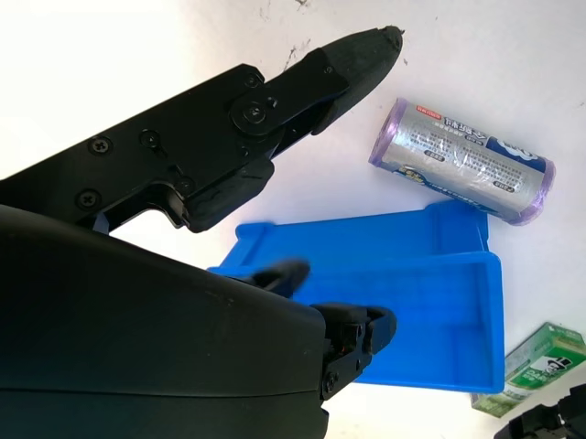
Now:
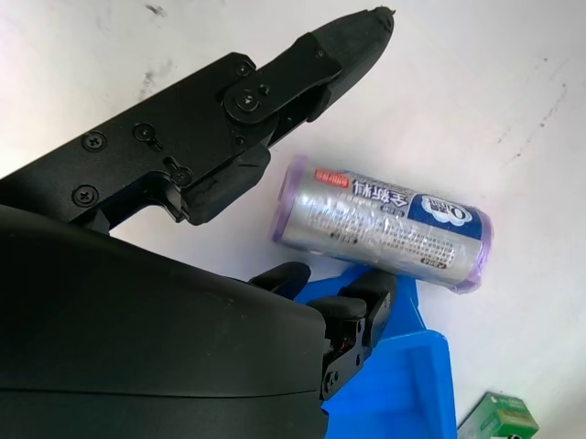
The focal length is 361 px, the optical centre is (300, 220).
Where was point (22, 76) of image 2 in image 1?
[207, 52]
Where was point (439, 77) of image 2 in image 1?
[530, 48]
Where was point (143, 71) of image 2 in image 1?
[289, 48]
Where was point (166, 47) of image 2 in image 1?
[306, 29]
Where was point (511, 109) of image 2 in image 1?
out of view
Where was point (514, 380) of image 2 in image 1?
[574, 315]
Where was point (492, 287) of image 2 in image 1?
[560, 232]
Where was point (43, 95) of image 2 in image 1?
[219, 65]
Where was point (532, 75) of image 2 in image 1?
out of view
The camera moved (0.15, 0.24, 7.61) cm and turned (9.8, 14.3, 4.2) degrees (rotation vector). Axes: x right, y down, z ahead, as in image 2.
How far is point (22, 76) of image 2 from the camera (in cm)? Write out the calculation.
In image 1: (207, 52)
Lens distortion: small
Corrected for the turn = (207, 52) rotated by (-9.8, -14.3, -4.2) degrees = (101, 120)
Shift in x = 101 - 22 = 79 px
Pixels from centre = 101 - 300 = -199 px
Depth = (focal length * move right - pixels from centre * move ahead) / shift = (361 * 0.15 - (-199) * 7.61) / 79 = (54.15 - (-1514.39)) / 79 = 1568.54 / 79 = 19.9 cm
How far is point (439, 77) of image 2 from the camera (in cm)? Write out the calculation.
In image 1: (530, 48)
Lens distortion: small
Corrected for the turn = (530, 48) rotated by (-9.8, -14.3, -4.2) degrees = (401, 122)
Shift in y = 122 - 77 = 45 px
Pixels from centre = 122 - 220 = -98 px
Depth = (focal length * move down - pixels from centre * move ahead) / shift = (361 * 0.24 - (-98) * 7.61) / 45 = (86.64 - (-745.78)) / 45 = 832.42 / 45 = 18.5 cm
